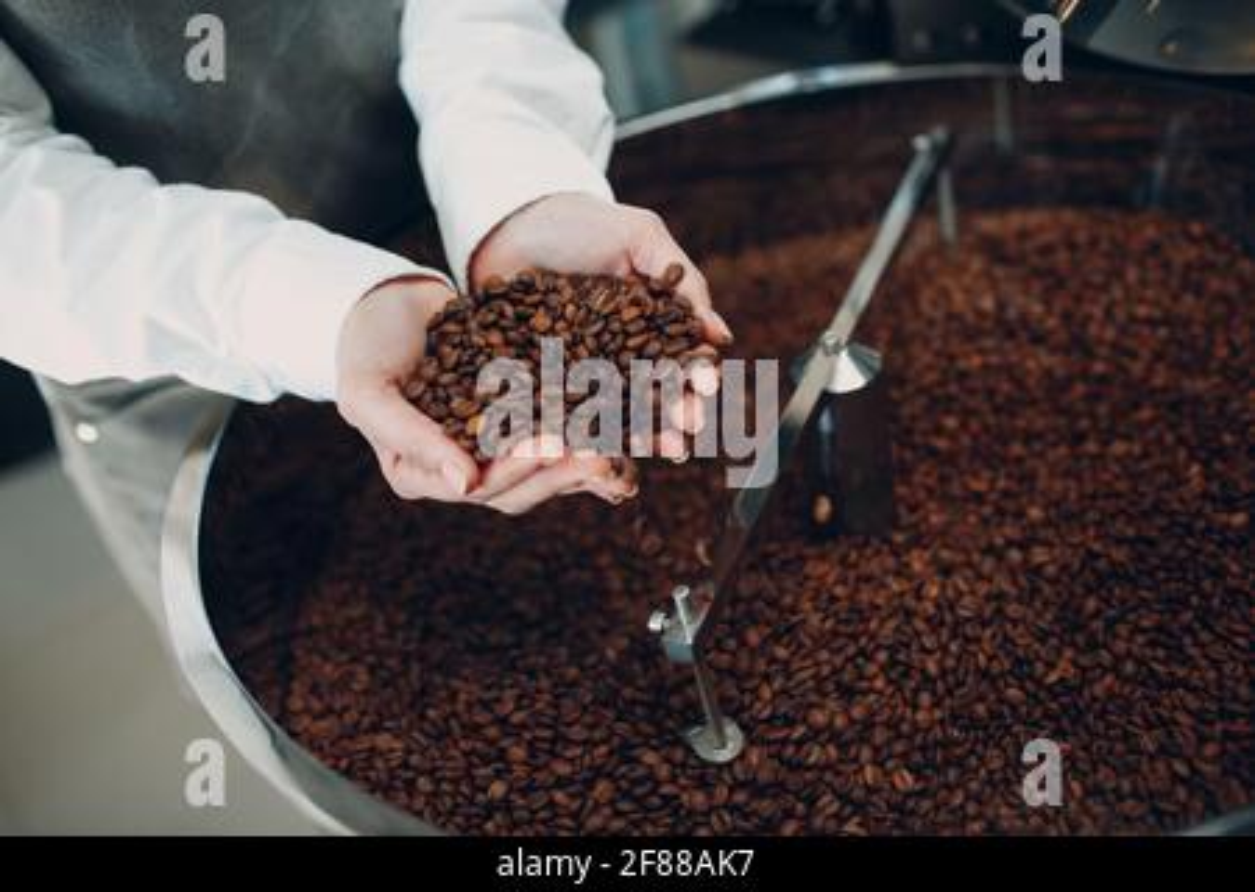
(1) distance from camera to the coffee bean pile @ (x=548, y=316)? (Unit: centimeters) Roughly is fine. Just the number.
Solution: 95
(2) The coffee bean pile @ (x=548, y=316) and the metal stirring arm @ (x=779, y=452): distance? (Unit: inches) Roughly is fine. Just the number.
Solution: 6
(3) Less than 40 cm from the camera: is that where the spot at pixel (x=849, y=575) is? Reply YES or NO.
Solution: NO
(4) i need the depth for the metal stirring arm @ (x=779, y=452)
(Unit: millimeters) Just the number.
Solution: 989
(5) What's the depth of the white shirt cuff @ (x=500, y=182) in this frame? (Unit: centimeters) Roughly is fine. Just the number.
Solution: 104
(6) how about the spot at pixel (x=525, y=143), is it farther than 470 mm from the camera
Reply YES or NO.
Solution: YES
